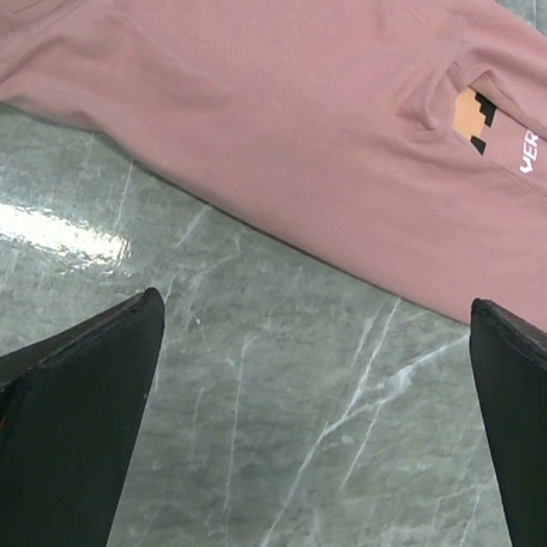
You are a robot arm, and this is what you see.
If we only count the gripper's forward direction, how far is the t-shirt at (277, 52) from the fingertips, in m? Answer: 0.228 m
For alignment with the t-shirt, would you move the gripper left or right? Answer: left
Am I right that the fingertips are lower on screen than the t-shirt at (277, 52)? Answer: yes
